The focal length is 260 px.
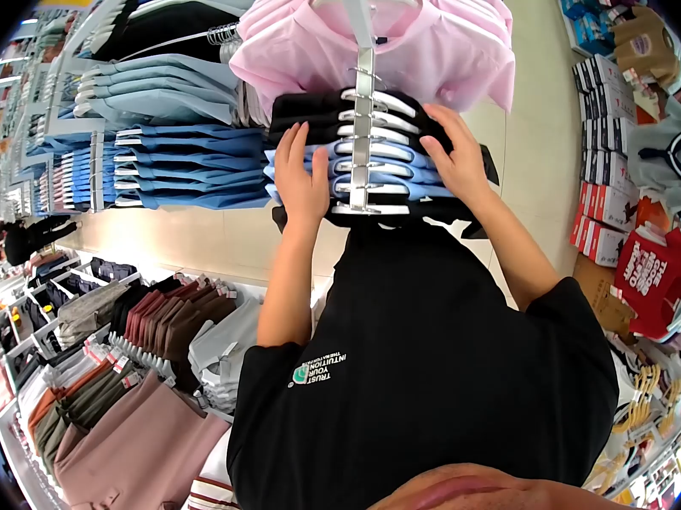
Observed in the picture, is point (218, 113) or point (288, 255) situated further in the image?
point (218, 113)

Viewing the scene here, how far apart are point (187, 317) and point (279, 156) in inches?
45.85

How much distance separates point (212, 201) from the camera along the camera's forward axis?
0.591m

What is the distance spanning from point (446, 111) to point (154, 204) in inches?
25.73

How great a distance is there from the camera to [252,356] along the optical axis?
0.406m

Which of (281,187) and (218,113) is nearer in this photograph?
(281,187)

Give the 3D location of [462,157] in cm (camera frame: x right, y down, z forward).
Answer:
(17.0, -13.9, 32.1)

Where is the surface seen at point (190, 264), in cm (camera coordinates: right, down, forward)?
(-120.8, 6.9, 186.4)

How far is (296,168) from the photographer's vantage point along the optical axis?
36.7 cm

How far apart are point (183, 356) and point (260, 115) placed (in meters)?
1.148

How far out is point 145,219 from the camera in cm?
193.5

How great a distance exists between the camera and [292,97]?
42.7 centimetres

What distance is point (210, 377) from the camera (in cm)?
93.6

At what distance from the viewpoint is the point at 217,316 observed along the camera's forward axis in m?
1.358

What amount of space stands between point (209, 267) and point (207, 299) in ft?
1.586

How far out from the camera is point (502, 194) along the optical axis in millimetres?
1258

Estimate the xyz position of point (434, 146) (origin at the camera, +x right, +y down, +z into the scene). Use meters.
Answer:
(0.132, -0.155, 0.331)

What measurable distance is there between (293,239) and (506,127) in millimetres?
1496

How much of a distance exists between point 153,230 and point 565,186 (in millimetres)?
3194

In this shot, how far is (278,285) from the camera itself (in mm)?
410
